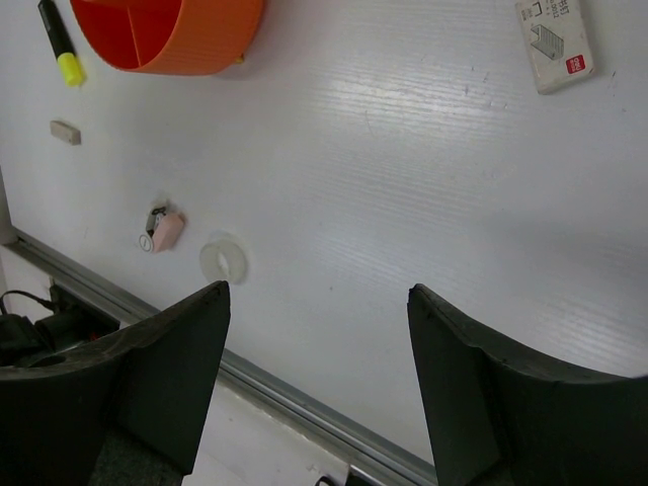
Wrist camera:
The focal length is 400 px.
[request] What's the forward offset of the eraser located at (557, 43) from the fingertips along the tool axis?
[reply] 151 millimeters
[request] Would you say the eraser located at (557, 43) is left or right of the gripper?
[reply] right
